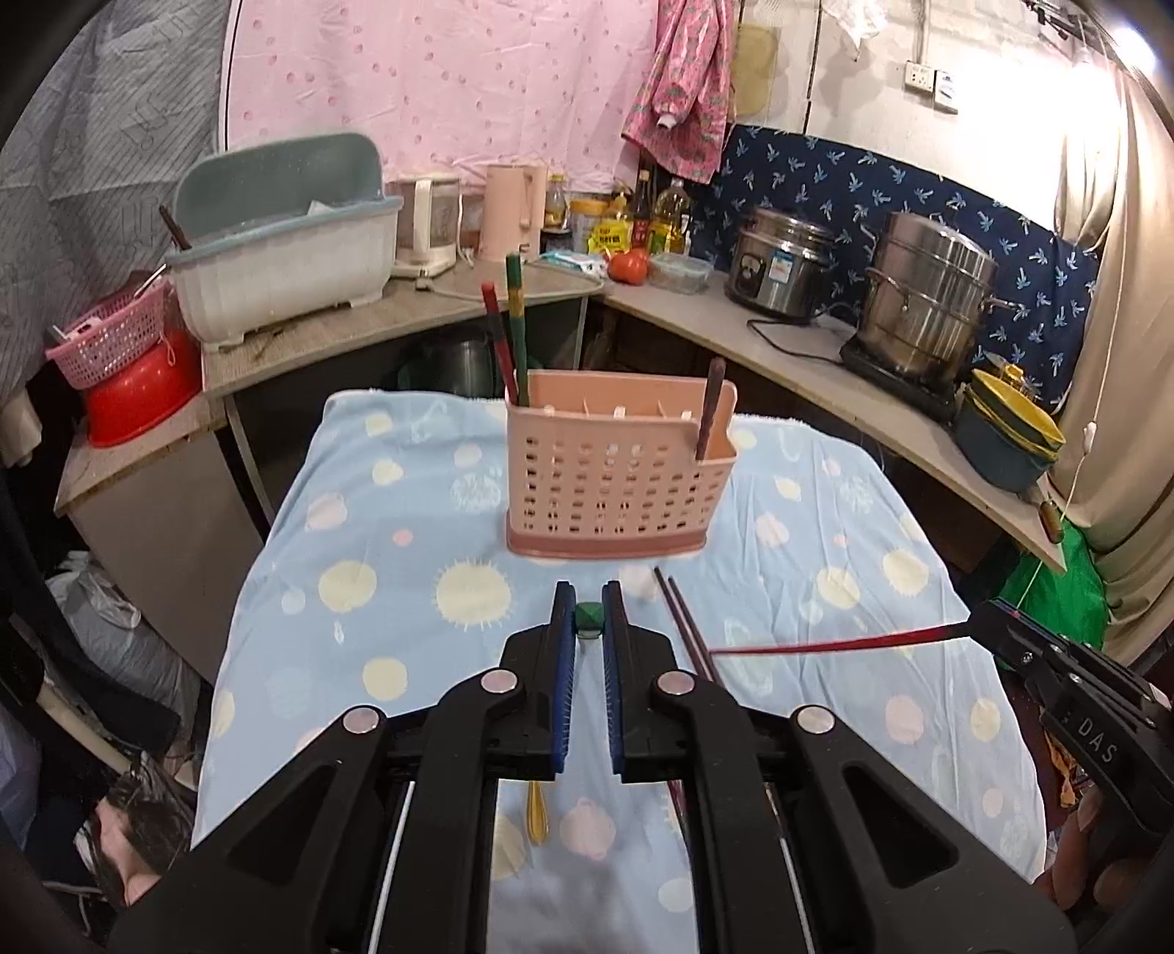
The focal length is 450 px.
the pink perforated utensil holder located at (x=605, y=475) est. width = 179 millimetres
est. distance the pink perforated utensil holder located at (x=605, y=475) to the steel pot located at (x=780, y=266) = 854 millimetres
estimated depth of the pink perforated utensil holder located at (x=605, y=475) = 340 millimetres
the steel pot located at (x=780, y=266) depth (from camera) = 896 millimetres
